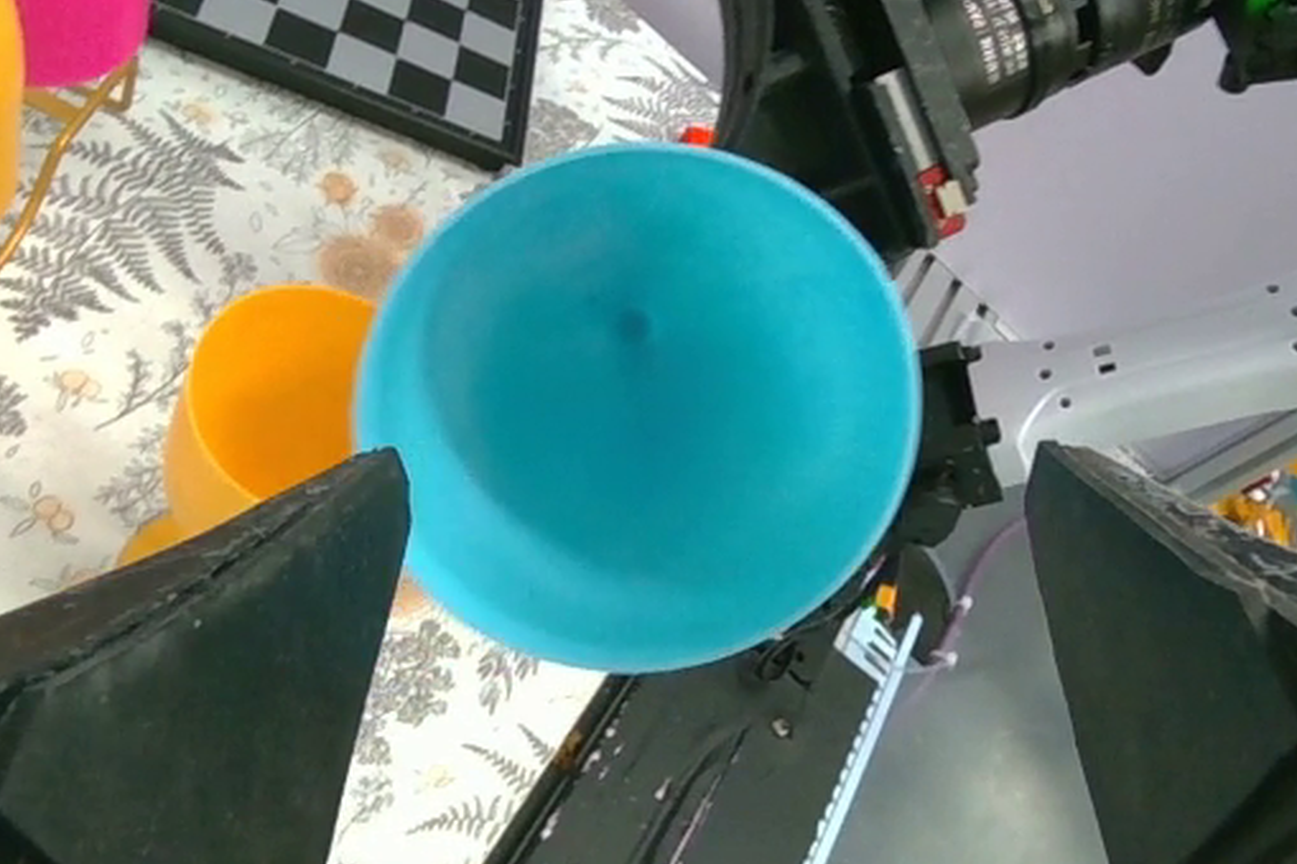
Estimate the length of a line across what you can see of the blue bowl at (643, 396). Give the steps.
True size ≈ 8.2 cm
Opposite edges: (541, 165), (743, 647)
Apparent size = √((743 - 541)² + (647 - 165)²) = 523 px
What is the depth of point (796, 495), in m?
0.184
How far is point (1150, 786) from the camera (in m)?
0.106
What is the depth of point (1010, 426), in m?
0.539
